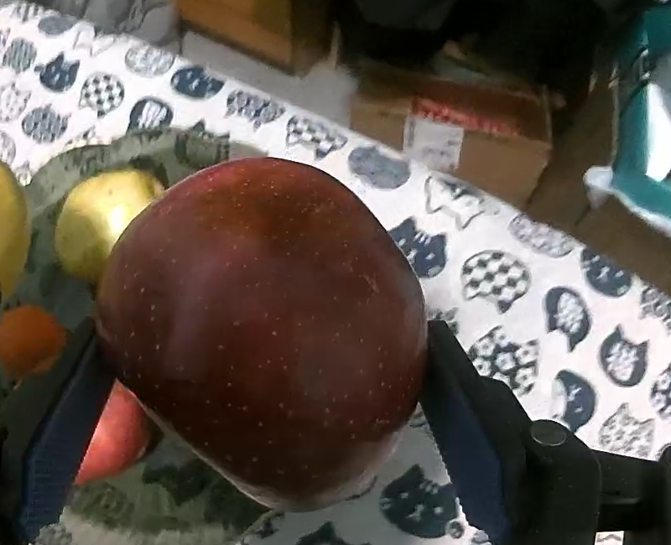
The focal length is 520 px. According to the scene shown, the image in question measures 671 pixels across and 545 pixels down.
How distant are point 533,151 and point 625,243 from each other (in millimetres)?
221

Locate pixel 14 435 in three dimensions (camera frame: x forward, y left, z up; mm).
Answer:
(72, 52, -30)

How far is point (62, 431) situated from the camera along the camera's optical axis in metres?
0.082

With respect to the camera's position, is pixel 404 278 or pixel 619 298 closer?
pixel 404 278

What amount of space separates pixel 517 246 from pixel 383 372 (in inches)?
8.89

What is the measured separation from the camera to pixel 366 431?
0.320ft

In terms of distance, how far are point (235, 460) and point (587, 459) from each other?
64mm

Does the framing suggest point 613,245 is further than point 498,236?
Yes

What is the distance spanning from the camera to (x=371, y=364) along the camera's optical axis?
0.095 metres

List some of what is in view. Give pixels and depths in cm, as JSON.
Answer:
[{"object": "dark red apple", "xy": [261, 325], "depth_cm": 8.7}]

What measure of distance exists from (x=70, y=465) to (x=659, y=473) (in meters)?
0.109

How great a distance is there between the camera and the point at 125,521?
248 mm

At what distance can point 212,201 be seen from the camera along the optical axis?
95mm

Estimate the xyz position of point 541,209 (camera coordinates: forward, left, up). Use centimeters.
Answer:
(62.7, -26.6, 7.3)

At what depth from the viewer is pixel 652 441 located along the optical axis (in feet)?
0.879

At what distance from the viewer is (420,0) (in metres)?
0.444

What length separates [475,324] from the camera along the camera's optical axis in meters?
0.283

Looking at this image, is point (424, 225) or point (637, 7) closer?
point (424, 225)
